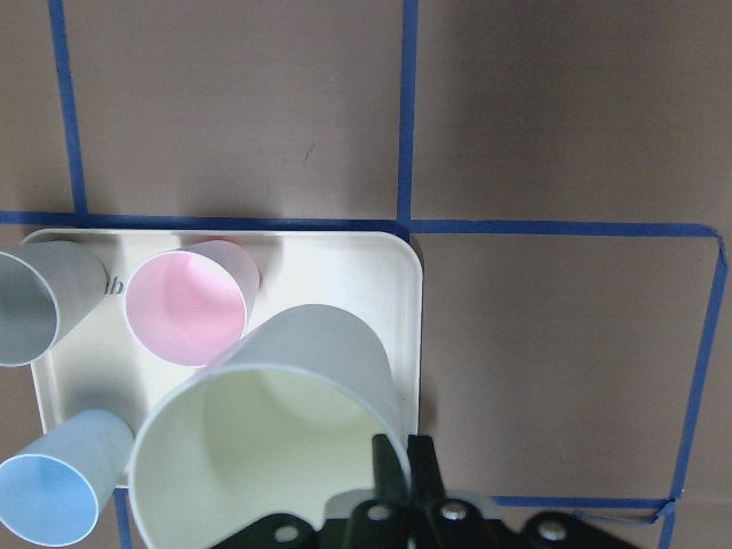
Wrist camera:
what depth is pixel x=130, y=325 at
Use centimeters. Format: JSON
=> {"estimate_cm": 32.7}
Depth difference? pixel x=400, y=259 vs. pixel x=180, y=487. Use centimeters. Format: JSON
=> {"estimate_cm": 22.9}
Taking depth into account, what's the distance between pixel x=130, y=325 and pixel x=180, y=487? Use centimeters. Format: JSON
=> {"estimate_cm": 18.6}
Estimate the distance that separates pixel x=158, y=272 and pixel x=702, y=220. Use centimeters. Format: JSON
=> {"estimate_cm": 38.8}
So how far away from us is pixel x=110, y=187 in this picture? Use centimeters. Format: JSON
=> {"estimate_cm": 39.0}
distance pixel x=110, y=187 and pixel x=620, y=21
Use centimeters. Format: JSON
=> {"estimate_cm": 37.5}
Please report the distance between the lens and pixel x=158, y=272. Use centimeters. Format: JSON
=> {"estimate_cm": 35.1}
